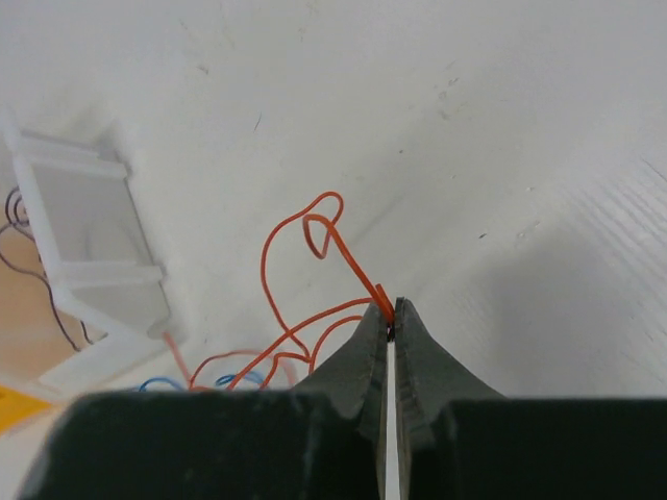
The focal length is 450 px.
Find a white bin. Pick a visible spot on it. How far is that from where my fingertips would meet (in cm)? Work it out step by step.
Where the fingertips would meet: at (384, 304), depth ≈ 14.9 cm
White bin: at (16, 353), depth ≈ 33.3 cm
Forward = object depth - fingertip depth = 33.3 - 14.9 = 18.4 cm
Right of the fingertips ≈ -27.5 cm
Down from the fingertips ≈ 5.9 cm
Straight-line distance = √(forward² + right² + down²) = √(18.4² + (-27.5)² + 5.9²) = 33.6 cm
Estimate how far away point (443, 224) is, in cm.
26.4
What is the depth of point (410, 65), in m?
0.274
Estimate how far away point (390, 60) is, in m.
0.279
